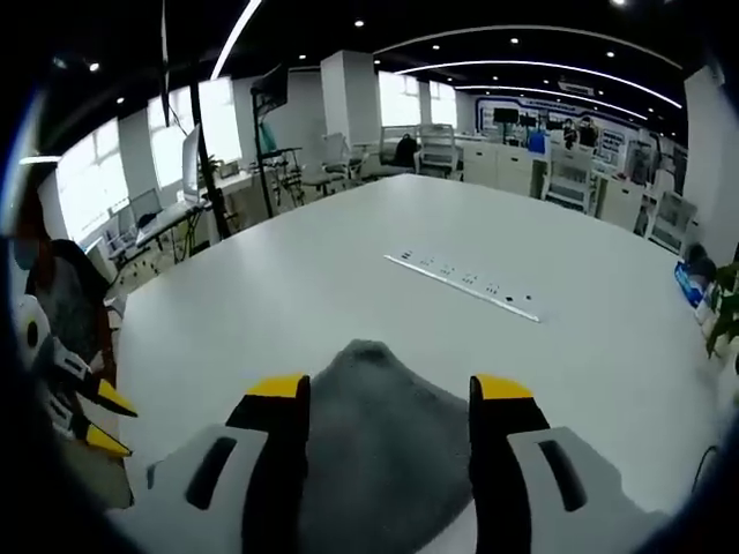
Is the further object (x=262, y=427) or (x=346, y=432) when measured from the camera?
(x=346, y=432)

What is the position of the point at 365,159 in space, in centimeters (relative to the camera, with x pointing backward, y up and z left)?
(-297.0, 143.5, 21.7)

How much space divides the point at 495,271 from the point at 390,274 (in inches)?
7.05

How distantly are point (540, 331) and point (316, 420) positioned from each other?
286 millimetres

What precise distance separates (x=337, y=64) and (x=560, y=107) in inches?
222.72

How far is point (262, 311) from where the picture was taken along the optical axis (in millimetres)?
345

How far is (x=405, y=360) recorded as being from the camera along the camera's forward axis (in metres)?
0.259

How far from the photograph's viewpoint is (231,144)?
3.306 metres

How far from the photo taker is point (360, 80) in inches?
138.00

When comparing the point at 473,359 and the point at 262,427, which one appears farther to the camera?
the point at 473,359

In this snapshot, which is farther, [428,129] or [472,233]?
[428,129]

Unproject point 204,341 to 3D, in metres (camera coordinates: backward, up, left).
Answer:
(-0.288, -0.108, 0.268)

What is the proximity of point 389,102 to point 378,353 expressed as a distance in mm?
5875

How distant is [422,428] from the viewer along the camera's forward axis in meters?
0.182

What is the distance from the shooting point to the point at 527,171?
195.9 centimetres

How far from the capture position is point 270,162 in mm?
2107

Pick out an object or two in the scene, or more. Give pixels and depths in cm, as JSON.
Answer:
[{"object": "towel", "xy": [375, 381], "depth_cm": 22.6}]

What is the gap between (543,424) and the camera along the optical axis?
5.4cm
